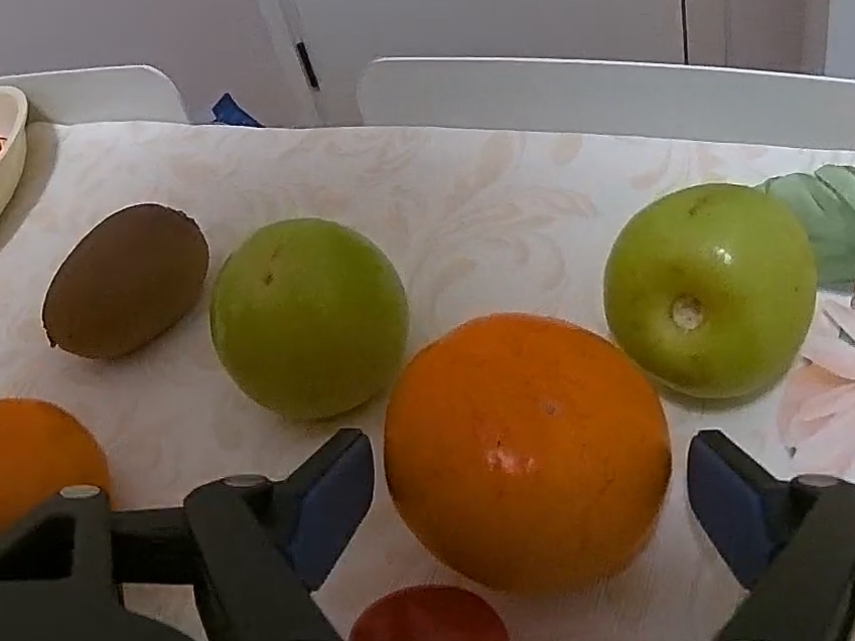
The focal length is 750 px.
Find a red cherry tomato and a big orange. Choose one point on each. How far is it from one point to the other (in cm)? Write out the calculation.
Red cherry tomato: pixel (416, 617), depth ≈ 13.1 cm
Big orange: pixel (528, 445), depth ≈ 11.9 cm
Difference in the image plane ≈ 4.4 cm
Depth difference = 13.1 − 11.9 = 1.2 cm
Distance = √(difference in the image plane² + depth difference²) = √(4.4² + 1.2²) = 4.6 cm
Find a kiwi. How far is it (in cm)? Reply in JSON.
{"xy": [137, 272], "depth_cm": 22.4}
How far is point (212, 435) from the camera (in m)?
0.21
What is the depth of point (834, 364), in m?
0.19
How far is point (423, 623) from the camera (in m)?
0.13
